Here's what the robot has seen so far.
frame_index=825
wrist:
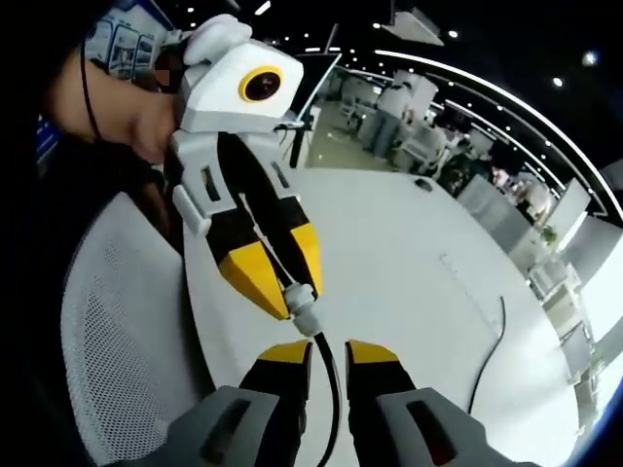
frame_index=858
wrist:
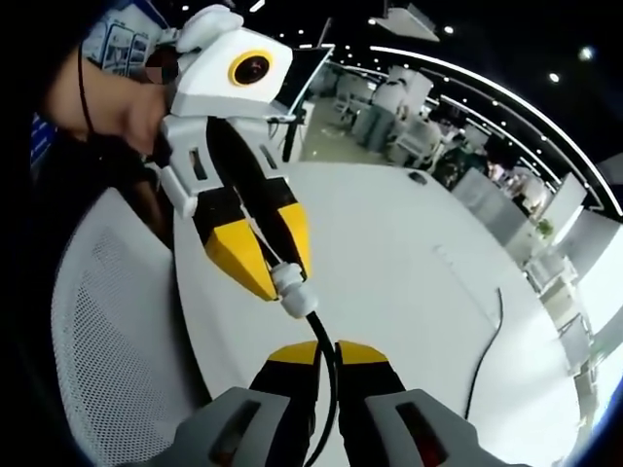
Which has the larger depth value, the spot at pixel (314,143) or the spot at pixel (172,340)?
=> the spot at pixel (314,143)
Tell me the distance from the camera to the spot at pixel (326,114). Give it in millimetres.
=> 3913 mm
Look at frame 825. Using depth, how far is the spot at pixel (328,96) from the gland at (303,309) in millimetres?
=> 5517 mm
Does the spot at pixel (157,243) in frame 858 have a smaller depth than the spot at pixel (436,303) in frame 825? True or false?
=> true
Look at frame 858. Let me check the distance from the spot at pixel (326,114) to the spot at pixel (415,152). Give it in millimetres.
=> 2425 mm
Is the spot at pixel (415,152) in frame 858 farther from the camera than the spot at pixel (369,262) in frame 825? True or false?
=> true
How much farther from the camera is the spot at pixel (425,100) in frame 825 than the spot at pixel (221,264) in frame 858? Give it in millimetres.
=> 3202 mm
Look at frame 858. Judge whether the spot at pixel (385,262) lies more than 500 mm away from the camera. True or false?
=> false
